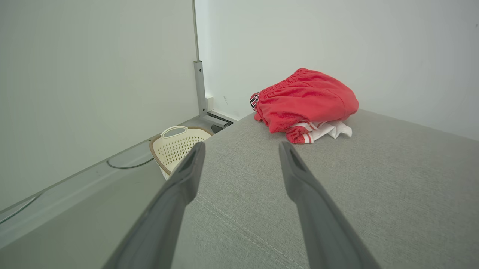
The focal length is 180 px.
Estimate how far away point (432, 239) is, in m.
0.193
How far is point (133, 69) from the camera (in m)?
0.675
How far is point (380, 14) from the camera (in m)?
0.526
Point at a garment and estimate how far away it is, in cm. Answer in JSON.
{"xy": [304, 103], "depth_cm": 33.0}
